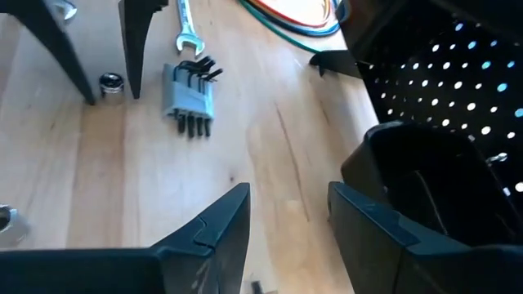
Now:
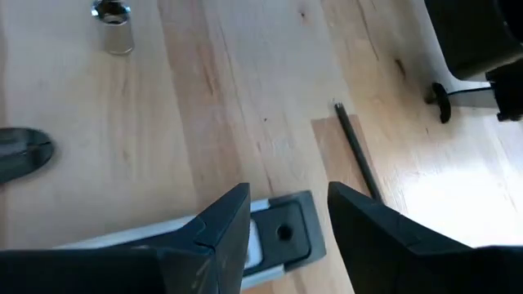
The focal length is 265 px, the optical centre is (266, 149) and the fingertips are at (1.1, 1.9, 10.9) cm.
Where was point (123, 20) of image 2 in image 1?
[5, 226]
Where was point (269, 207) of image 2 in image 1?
out of view
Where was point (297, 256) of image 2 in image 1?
out of view
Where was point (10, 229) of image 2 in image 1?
out of view
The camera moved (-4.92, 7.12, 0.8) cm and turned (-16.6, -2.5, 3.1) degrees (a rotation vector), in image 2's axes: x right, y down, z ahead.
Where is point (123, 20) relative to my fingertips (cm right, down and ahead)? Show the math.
Match in image 1: (5, 226)
Lens distortion: small
With the camera's turn undone = (5, 226) rotated by (16.6, 2.5, -3.1) degrees = (40, 158)
Disparity in y = 158 - 20 = 138 px
Pixels from centre = 158 - 149 = 9 px
Depth = (focal length * move down - pixels from centre * move ahead) / disparity = (265 * 7.12 - 9 * 0.8) / 138 = (1886.8 - 7.2) / 138 = 1879.6 / 138 = 13.6 cm
Right of the camera = (x - centre x) * depth / focal length = (123 - 266) * 13.6 / 265 = -7.3 cm
Down from the camera = (y - centre y) * depth / focal length = (20 - 149) * 13.6 / 265 = -6.6 cm
Offset = (right, down, depth) - fingertips = (-7.3, -6.6, 13.6) - (1.1, 1.9, 10.9) = (-8.4, -8.5, 2.7) cm
If I closed now, would that point be between the fingertips? no
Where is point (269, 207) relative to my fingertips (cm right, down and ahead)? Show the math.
Match in image 1: out of view, so can't triangulate
Estimated depth: about 14.6 cm
Right of the camera = (x - centre x) * depth / focal length = (269 - 266) * 14.6 / 265 = 0.2 cm
Down from the camera = (y - centre y) * depth / focal length = (207 - 149) * 14.6 / 265 = 3.2 cm
Offset = (right, down, depth) - fingertips = (0.2, 3.2, 14.6) - (1.1, 1.9, 10.9) = (-0.9, 1.3, 3.7) cm
If I closed now, would that point be between the fingertips? no
